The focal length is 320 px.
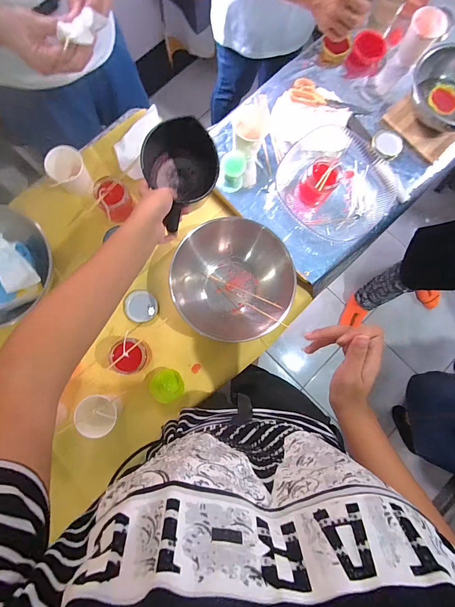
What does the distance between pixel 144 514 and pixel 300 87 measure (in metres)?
0.847

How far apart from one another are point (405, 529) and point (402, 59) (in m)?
0.945

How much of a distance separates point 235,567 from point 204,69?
164.4 cm

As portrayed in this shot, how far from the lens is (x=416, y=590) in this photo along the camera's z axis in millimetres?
174

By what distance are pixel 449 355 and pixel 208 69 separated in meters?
1.594

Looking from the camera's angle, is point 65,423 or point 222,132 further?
point 222,132

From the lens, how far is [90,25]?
45.9cm

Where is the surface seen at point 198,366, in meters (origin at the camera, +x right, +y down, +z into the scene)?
(-0.061, 0.133, 0.677)

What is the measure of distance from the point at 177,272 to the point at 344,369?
0.385m

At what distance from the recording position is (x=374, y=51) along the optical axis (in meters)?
0.733

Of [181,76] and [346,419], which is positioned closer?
[346,419]

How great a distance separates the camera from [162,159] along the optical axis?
58.7 centimetres

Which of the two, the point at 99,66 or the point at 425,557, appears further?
the point at 99,66

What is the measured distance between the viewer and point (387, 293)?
1194 mm

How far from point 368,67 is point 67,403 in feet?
3.305

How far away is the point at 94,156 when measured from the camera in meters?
0.726

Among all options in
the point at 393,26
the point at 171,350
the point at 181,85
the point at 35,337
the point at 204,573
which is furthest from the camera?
the point at 181,85

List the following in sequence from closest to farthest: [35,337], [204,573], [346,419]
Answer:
[204,573], [35,337], [346,419]

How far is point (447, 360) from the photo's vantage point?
4.531ft

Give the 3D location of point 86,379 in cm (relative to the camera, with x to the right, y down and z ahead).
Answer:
(-29.2, 15.7, 65.9)

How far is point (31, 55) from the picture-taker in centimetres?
46.4

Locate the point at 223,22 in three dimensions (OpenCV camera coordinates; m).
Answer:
(-0.010, -0.768, 0.869)

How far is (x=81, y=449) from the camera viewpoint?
623 mm
